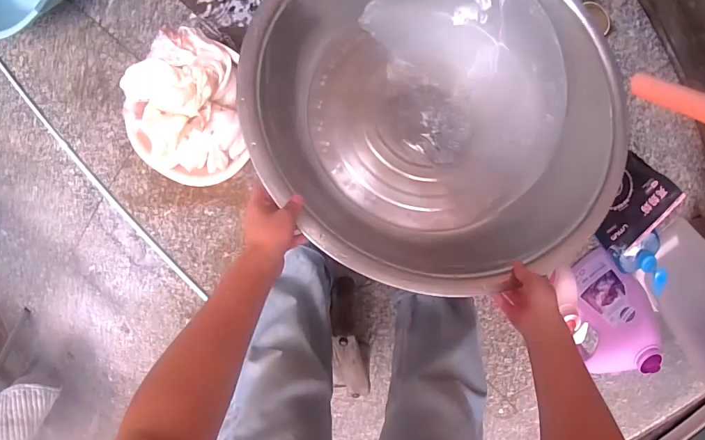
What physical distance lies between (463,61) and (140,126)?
55.1cm

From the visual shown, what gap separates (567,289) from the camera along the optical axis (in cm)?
72.7

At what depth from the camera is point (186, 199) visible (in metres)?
0.898

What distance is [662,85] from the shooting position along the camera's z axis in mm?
349

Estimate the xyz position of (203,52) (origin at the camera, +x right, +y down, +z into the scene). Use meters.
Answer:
(-0.240, -0.283, 0.637)

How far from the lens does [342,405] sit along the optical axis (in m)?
1.145

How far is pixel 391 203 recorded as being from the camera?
0.709 meters

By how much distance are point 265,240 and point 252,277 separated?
48mm

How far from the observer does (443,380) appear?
568mm

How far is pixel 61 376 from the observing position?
1183 mm

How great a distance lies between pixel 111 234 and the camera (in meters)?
0.937

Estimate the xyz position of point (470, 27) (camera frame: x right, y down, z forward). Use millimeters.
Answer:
(190, -327, 645)

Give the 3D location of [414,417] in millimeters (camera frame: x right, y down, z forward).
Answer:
(83, 260, 521)

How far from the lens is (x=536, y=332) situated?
0.433 metres
